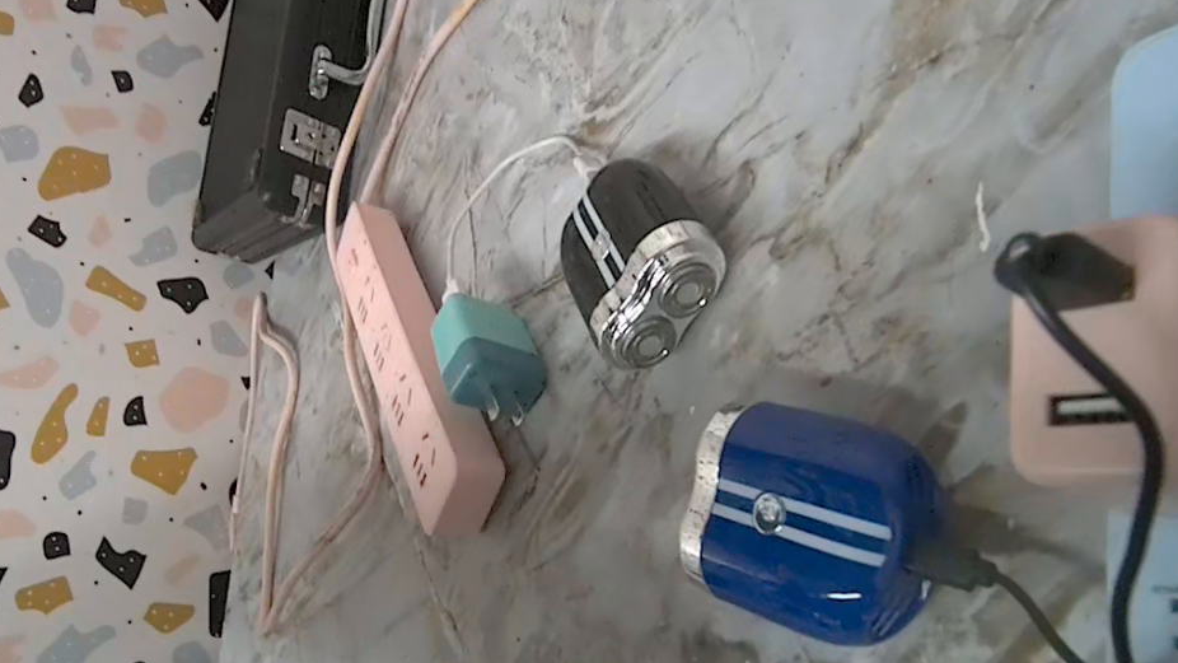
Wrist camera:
1. For the striped blue electric shaver, the stationary target, which direction must the teal adapter be moved horizontally in the image?
right
2. Is the striped blue electric shaver too wide for a 5 inches grip?
no
3. If a person carried the teal adapter to the striped blue electric shaver, would they be moving it farther from the camera or closer to the camera?
closer
